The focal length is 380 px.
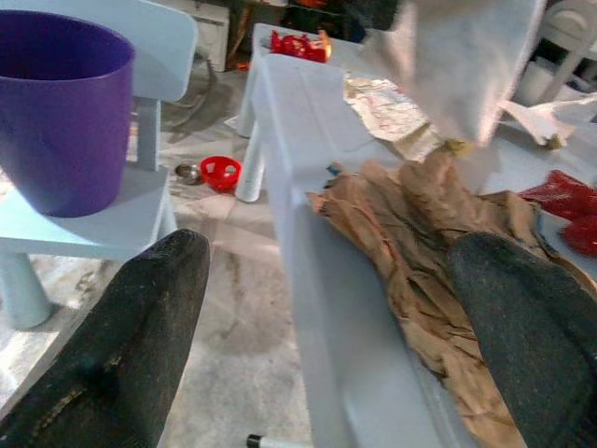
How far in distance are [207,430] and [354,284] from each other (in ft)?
2.51

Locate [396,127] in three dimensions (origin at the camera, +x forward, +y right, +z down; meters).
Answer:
(0.285, 0.076, -0.069)

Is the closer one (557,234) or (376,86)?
(557,234)

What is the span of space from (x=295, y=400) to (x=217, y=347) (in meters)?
0.22

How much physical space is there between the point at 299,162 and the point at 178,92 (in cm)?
71.0

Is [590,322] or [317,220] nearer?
[590,322]

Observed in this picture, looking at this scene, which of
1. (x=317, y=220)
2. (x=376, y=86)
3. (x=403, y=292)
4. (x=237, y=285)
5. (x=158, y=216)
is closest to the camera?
(x=403, y=292)

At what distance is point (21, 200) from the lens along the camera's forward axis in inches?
29.97

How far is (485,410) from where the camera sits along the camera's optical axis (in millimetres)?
122

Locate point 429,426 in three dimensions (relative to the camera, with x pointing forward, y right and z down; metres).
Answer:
(0.124, 0.044, 0.067)

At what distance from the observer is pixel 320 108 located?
0.967 ft

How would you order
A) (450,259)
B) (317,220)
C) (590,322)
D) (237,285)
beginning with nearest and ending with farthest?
(590,322)
(450,259)
(317,220)
(237,285)

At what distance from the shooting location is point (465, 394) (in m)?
0.12

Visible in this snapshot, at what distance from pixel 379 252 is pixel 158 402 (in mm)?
105

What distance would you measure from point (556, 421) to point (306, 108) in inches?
10.14

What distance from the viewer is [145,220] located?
0.80m

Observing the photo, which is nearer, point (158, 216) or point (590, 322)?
point (590, 322)

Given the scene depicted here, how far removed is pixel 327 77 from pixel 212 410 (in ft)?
2.42

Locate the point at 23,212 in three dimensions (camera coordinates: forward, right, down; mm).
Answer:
(749, -533, -14)

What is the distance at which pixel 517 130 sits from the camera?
0.37 metres

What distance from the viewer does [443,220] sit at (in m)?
0.17

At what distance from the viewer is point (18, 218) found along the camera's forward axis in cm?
74.0

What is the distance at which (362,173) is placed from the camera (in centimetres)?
20.9
